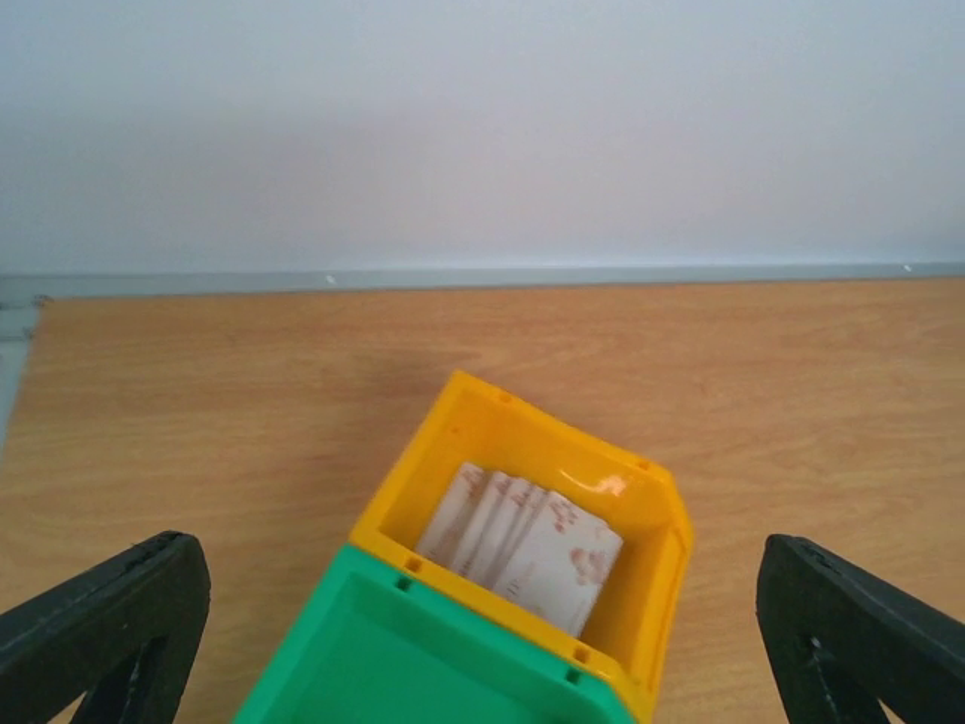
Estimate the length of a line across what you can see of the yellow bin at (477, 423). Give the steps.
True span ≈ 17.9 cm
Edges: (408, 444), (672, 607)
Span in the image = √((672 - 408)² + (607 - 444)²) = 310 px
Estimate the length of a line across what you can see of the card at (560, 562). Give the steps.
True span ≈ 5.3 cm
Edges: (522, 540), (600, 586)
Span in the image = √((600 - 522)² + (586 - 540)²) = 91 px
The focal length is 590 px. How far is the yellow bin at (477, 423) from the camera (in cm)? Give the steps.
Distance = focal length × true span / span in the image = 590 × 17.9 / 310 = 34.1 cm
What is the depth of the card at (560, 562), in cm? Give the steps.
Distance = focal length × true span / span in the image = 590 × 5.3 / 91 = 34.4 cm
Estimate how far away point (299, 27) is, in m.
0.327
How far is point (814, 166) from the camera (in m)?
0.496
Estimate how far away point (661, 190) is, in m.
0.485
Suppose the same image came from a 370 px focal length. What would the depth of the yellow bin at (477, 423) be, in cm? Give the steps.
Distance = focal length × true span / span in the image = 370 × 17.9 / 310 = 21.4 cm
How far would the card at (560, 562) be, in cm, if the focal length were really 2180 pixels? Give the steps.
Distance = focal length × true span / span in the image = 2180 × 5.3 / 91 = 127.0 cm
